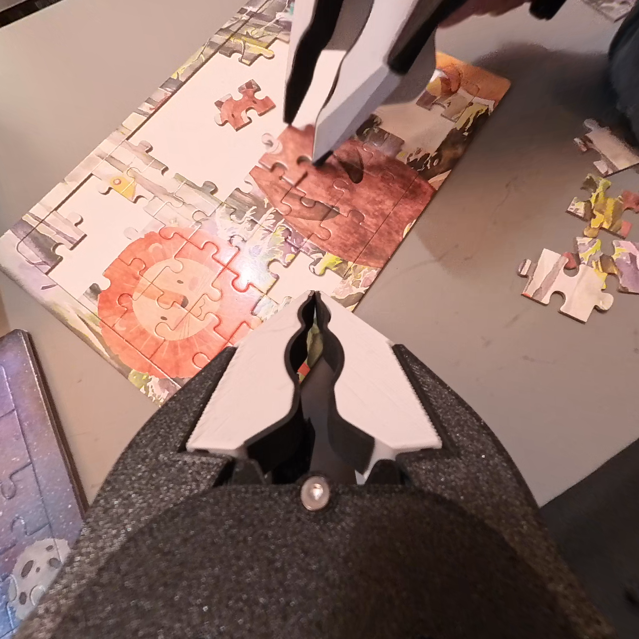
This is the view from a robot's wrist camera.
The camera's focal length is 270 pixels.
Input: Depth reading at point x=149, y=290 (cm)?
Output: ~16 cm
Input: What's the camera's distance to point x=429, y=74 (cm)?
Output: ~15 cm
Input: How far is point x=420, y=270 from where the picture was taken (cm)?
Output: ~16 cm
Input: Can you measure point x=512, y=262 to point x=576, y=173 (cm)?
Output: ~8 cm
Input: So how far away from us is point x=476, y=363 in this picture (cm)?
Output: ~14 cm
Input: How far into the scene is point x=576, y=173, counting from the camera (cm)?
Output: ~17 cm
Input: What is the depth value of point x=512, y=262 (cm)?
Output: ~15 cm
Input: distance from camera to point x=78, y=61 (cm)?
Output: ~21 cm
